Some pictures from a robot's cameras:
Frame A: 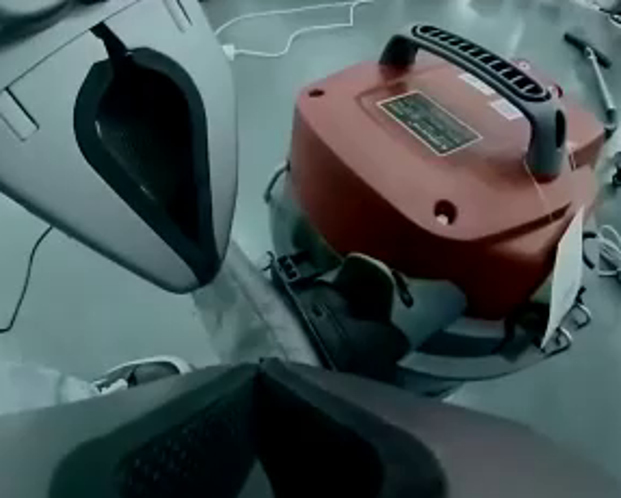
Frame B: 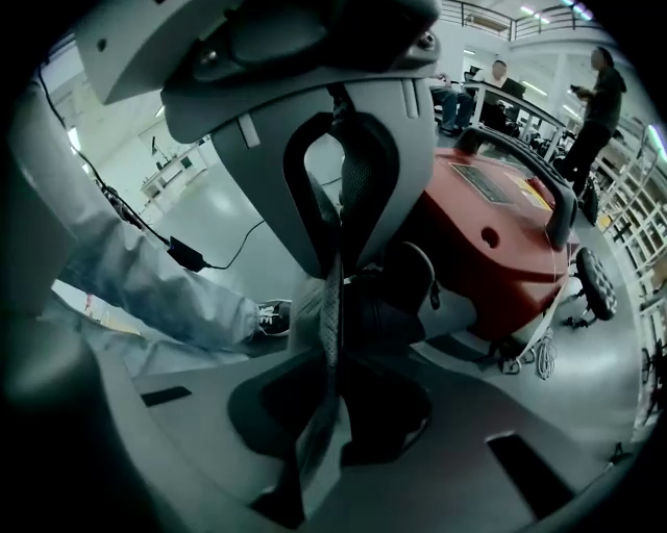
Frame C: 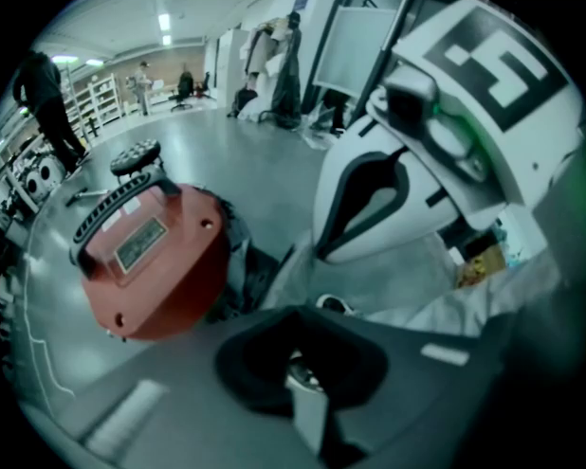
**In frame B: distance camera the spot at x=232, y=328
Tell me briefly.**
32.4 cm from the camera.

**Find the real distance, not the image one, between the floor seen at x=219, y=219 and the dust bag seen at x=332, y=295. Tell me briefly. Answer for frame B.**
roughly 105.6 cm

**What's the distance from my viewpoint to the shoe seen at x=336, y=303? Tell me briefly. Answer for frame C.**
About 43.7 cm from the camera.

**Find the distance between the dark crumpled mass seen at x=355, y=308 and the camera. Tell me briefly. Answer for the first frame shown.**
Approximately 15.9 cm.

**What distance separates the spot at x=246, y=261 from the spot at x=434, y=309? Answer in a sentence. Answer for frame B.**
My estimate is 68.8 cm.

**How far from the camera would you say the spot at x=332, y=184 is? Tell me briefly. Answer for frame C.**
Around 9.4 cm.

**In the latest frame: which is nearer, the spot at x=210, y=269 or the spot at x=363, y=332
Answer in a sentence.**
The spot at x=363, y=332 is closer.

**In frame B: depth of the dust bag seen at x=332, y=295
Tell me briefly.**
About 8.9 cm from the camera.

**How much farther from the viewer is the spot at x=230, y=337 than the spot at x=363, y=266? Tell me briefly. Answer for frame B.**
About 21.3 cm further away.

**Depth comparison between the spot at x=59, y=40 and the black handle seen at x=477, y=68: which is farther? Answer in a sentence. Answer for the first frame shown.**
The black handle seen at x=477, y=68 is further.

